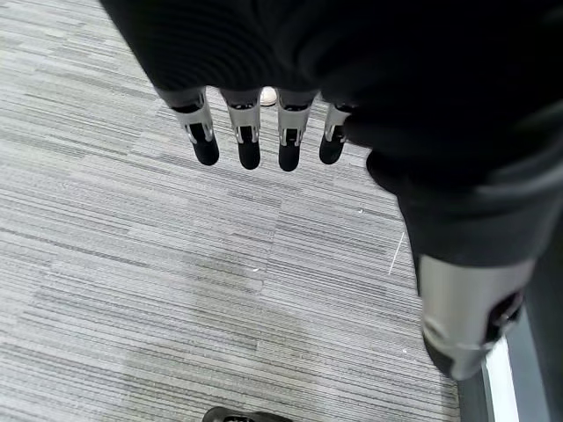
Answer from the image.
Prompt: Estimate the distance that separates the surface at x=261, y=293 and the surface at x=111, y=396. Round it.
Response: 32 centimetres

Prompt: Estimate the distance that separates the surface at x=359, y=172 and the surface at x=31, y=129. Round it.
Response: 94 centimetres

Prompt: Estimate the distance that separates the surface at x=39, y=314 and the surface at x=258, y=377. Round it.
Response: 44 centimetres

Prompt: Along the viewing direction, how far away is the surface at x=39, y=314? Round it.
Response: 52 centimetres

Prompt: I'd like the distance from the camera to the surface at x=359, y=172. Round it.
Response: 88 centimetres

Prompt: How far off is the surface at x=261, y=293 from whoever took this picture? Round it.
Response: 62 centimetres

